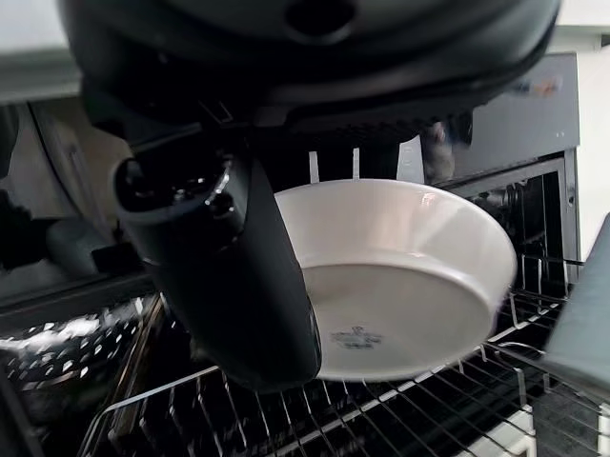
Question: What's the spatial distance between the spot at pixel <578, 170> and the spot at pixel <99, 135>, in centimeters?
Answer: 44.1 cm

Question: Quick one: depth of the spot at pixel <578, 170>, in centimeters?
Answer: 31.3 cm

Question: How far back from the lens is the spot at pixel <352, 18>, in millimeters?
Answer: 38 mm

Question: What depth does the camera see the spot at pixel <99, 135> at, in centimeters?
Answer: 15.0 cm

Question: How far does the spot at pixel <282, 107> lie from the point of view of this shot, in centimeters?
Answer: 5.3 cm

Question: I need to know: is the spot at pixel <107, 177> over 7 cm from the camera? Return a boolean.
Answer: True

